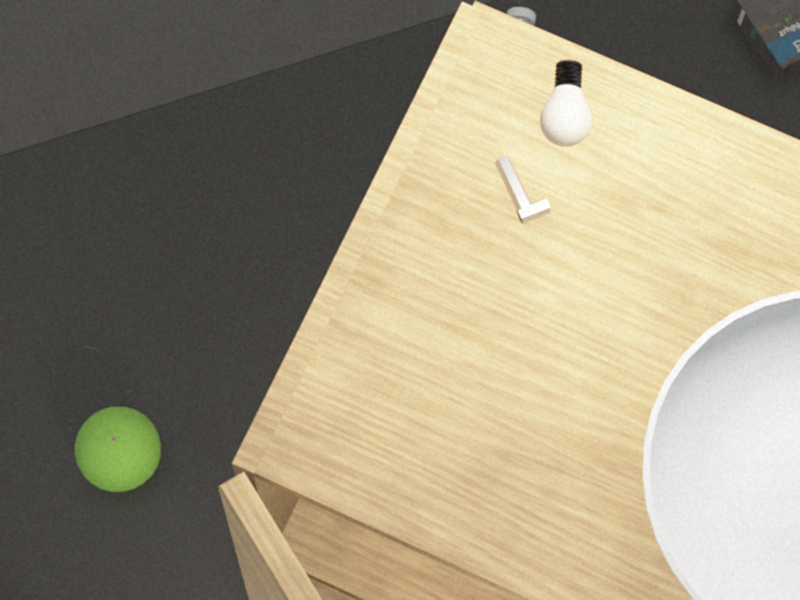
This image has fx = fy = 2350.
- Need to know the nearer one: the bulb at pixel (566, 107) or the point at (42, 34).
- the bulb at pixel (566, 107)
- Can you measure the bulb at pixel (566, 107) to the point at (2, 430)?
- roughly 29.6 inches
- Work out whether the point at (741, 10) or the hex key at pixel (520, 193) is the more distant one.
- the point at (741, 10)
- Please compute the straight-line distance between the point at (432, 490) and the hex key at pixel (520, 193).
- roughly 6.1 inches
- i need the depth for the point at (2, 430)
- roughly 69.6 inches
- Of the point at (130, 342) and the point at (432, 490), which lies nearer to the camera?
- the point at (432, 490)
